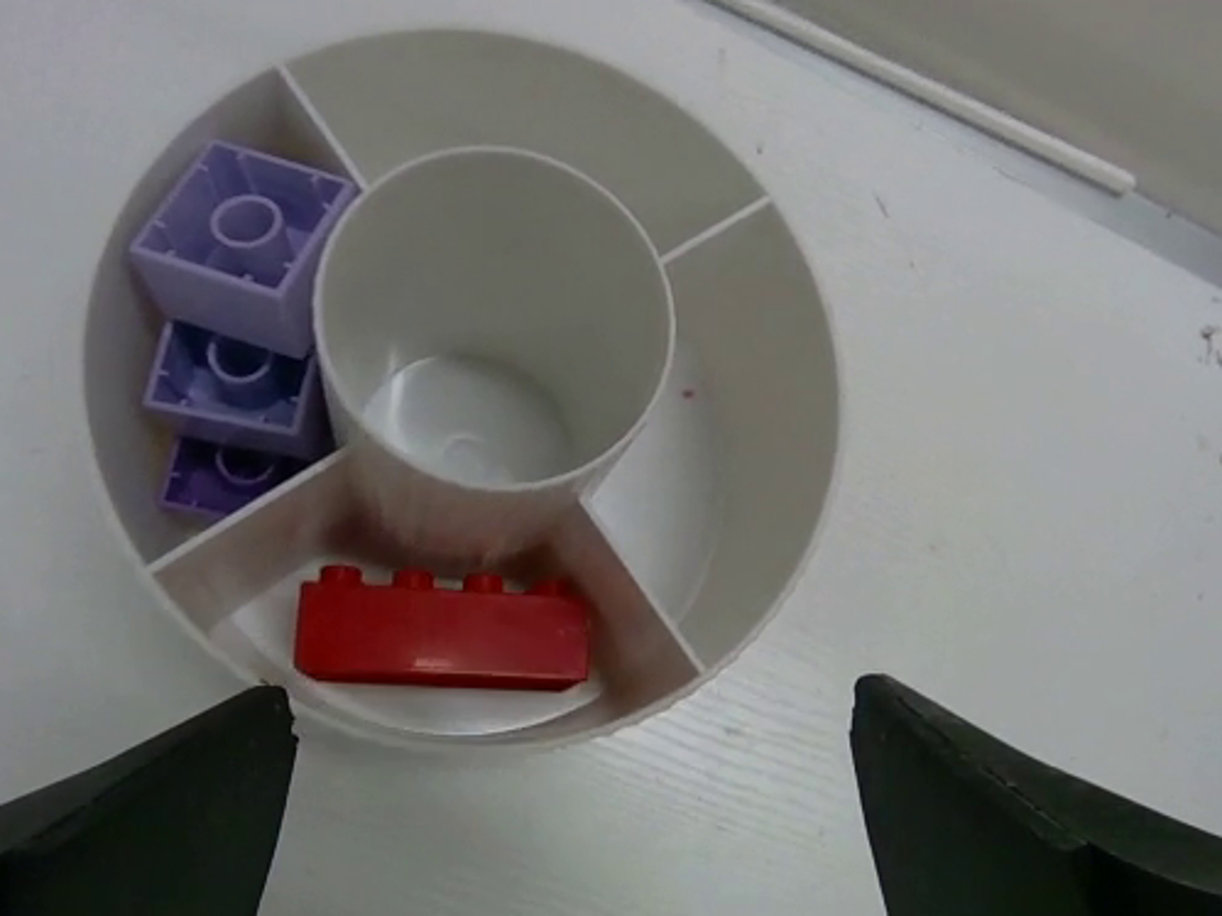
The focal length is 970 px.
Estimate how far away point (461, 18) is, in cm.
30.6
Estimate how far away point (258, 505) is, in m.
0.18
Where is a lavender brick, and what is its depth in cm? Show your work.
Position in the image: (226, 251)
Endpoints: (211, 330), (263, 154)
Span in the image = √((263 − 211)² + (330 − 154)²) = 184 px
Physical span ≈ 3.6 cm
Distance = focal length × physical span ÷ span in the image = 970 × 3.6 ÷ 184 = 19.0 cm
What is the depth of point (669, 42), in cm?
32.0
